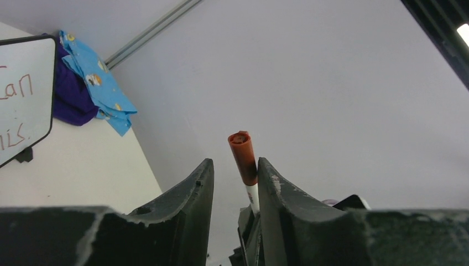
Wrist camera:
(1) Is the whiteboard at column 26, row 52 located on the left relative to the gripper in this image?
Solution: Yes.
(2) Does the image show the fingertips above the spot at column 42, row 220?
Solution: Yes.
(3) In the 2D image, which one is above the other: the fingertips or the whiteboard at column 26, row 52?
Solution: The whiteboard at column 26, row 52.
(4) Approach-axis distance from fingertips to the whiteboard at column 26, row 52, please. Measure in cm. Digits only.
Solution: 24.4
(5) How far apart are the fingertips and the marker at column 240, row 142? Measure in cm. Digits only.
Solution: 2.7
